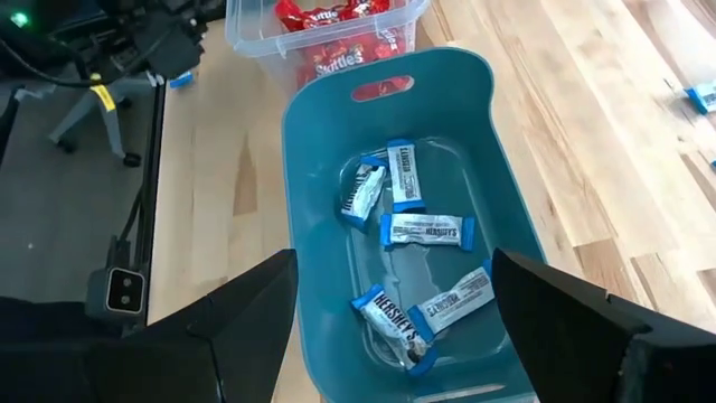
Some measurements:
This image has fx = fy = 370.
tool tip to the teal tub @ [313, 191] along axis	9 inches
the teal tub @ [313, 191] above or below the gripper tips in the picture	above
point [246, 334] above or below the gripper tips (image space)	below
